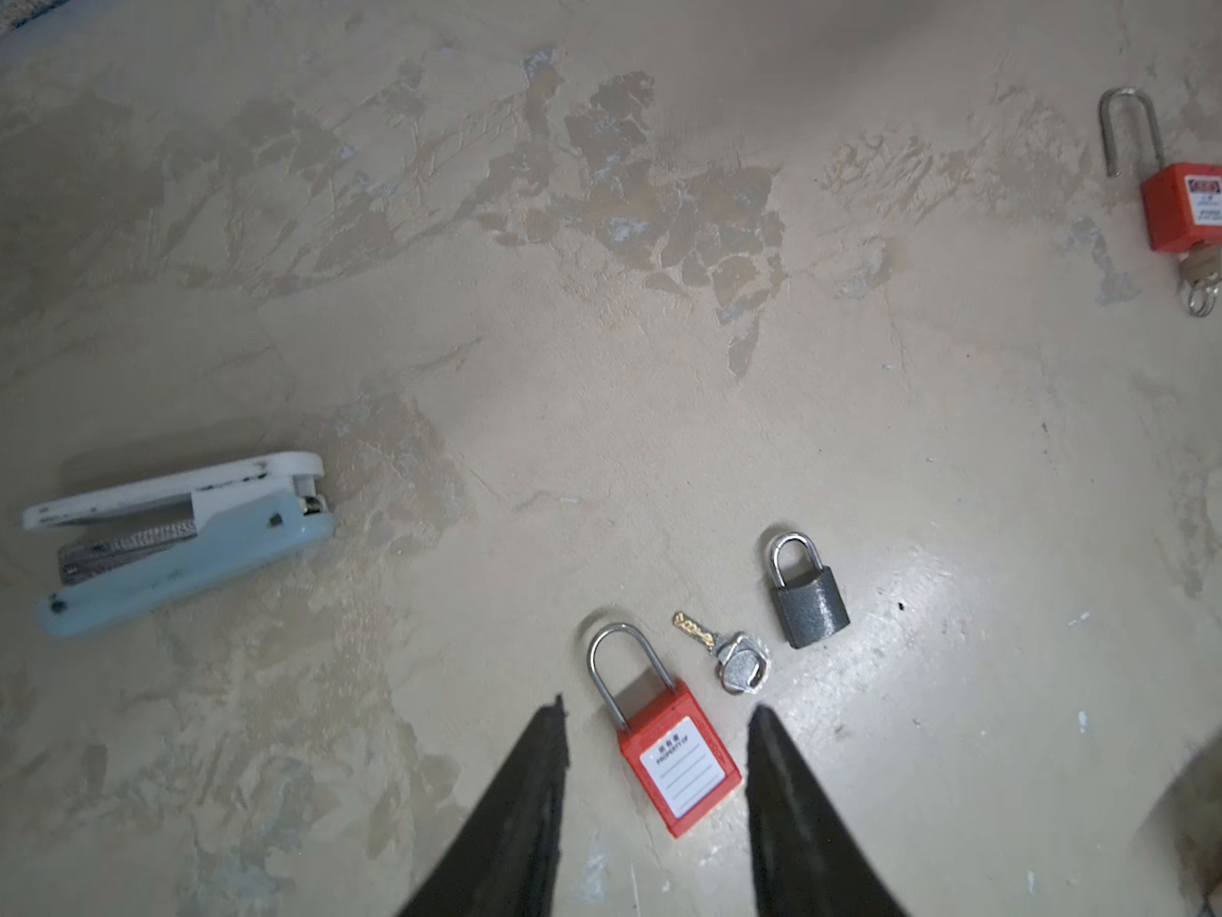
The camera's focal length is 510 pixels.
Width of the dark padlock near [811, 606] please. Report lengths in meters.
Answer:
Maybe 0.032 m.
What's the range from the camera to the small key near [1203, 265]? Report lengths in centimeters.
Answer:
The small key near [1203, 265] sits about 31.5 cm away.
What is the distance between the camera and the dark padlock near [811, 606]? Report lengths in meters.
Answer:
That's 0.252 m.
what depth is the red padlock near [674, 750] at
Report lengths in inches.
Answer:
9.0 in.
